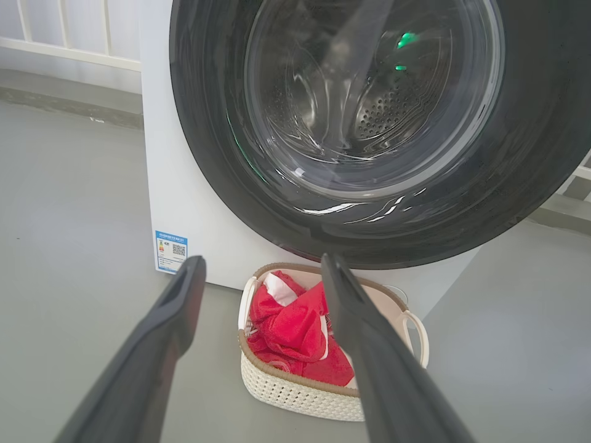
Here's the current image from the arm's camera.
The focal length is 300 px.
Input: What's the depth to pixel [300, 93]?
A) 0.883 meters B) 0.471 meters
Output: B
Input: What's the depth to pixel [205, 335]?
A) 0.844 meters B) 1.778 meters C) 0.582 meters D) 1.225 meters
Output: C
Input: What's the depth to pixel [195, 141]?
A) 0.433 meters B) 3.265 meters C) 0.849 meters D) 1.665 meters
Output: A
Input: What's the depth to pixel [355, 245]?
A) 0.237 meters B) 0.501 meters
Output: B
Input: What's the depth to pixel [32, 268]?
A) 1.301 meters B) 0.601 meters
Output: B
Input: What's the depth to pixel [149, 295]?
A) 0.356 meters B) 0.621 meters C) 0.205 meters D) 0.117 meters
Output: B
